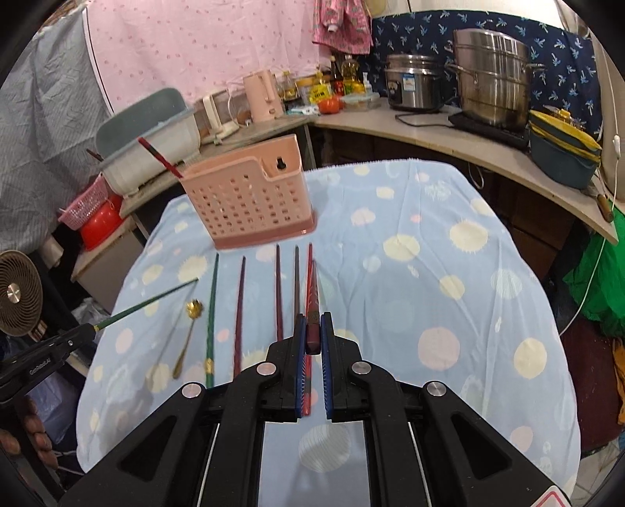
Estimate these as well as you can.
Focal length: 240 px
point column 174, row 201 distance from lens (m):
0.57
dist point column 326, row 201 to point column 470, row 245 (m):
0.26
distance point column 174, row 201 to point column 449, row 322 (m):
0.67
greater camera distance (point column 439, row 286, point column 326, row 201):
point column 326, row 201
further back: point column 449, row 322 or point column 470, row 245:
point column 470, row 245
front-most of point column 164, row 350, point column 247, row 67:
point column 164, row 350
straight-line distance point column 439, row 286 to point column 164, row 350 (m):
0.37
